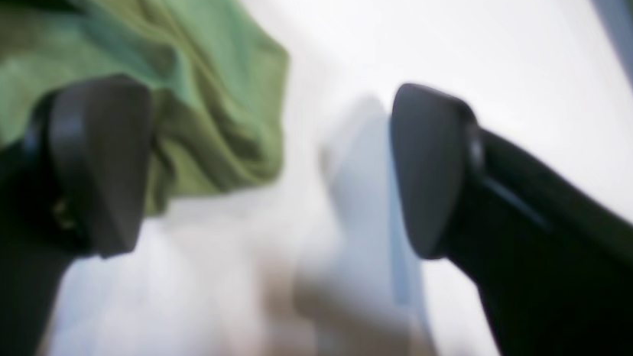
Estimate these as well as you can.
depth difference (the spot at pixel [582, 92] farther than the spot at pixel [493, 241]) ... 53 mm.
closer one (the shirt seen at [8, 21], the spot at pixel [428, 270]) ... The shirt seen at [8, 21].
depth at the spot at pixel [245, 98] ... 100 mm.
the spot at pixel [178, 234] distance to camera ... 118 mm.
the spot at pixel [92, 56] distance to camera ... 97 mm.
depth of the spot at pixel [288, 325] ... 119 mm.
